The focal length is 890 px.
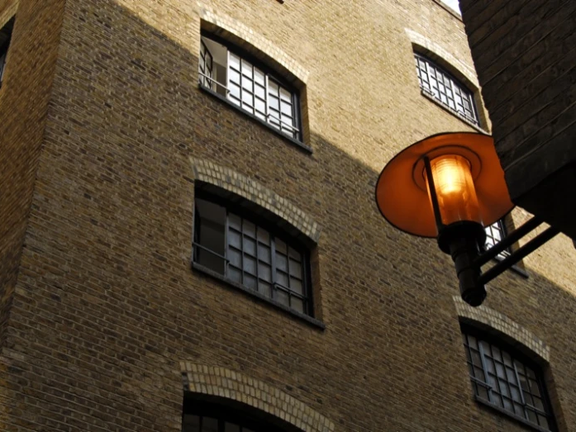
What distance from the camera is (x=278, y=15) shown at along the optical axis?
1481 cm

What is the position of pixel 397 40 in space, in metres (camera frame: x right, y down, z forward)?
(2.14, -3.43, 17.40)

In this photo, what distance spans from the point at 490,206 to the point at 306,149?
7.45 metres

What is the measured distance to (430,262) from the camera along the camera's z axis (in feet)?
45.1

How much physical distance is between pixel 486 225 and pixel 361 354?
598 centimetres

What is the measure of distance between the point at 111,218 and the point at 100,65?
2.37 metres

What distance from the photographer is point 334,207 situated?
1294cm

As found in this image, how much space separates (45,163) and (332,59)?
269 inches

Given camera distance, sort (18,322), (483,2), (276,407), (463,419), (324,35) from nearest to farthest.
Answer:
1. (483,2)
2. (18,322)
3. (276,407)
4. (463,419)
5. (324,35)

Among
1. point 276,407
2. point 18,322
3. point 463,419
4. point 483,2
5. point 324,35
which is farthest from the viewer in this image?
point 324,35

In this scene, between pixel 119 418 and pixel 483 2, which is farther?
pixel 119 418

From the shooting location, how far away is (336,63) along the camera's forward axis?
50.1ft

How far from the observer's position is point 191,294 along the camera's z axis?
395 inches

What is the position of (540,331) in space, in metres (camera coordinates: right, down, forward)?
(4.20, 1.93, 14.80)

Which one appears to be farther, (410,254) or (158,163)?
(410,254)

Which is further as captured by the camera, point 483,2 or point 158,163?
point 158,163

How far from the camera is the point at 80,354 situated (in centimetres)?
861

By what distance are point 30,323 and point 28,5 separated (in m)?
6.21

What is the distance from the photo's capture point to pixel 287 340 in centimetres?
1070

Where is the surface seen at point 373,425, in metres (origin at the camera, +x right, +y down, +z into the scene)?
(1.05, 2.57, 10.87)

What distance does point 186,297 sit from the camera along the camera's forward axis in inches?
392

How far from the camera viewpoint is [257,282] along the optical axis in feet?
37.3

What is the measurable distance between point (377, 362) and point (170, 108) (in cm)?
428
